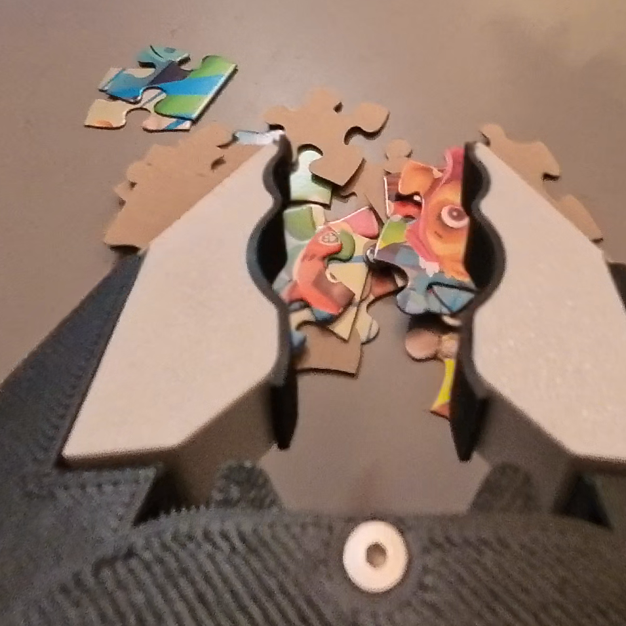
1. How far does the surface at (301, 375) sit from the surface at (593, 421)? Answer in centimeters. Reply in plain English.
From the surface at (593, 421) to the surface at (301, 375) it is 15.4cm.
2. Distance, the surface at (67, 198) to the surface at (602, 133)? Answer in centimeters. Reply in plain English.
Measured in 3D, the distance from the surface at (67, 198) to the surface at (602, 133) is 26.5cm.
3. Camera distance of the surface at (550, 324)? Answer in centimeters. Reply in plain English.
Measured from the camera, the surface at (550, 324) is 7.8cm away.
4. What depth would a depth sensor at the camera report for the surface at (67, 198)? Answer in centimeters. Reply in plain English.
The depth of the surface at (67, 198) is 26.5cm.
